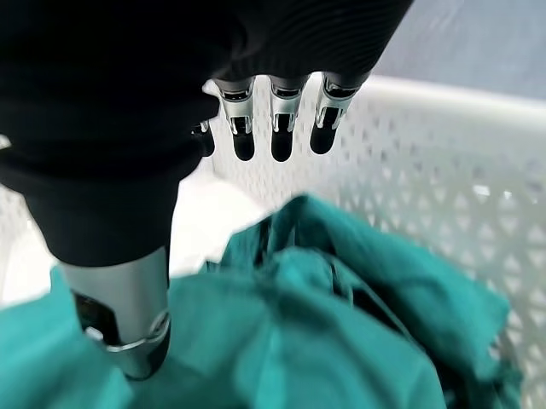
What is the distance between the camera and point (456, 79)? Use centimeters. ~34.1 cm
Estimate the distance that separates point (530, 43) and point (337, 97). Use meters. ~0.338 m
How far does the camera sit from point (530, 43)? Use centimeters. ~29.0 cm
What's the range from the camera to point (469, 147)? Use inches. ~5.5 in
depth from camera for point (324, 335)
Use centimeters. ~12.2 cm
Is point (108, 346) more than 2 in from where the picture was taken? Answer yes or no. Yes
